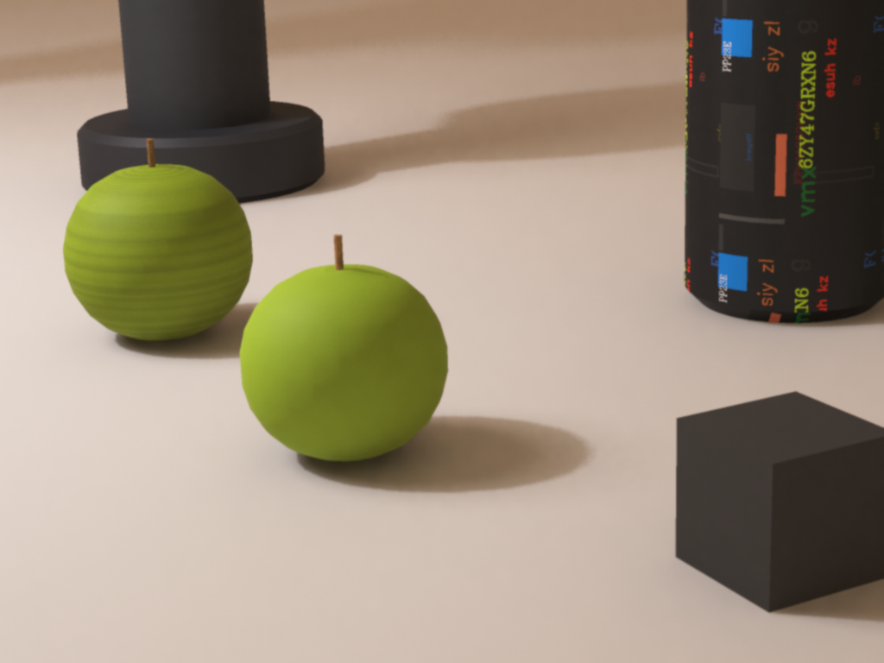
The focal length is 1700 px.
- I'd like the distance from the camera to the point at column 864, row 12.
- about 59.0 cm
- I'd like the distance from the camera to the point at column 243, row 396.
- about 56.3 cm
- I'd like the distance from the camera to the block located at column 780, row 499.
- about 39.2 cm
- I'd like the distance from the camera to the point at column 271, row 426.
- about 48.8 cm
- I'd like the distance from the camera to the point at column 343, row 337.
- about 47.3 cm
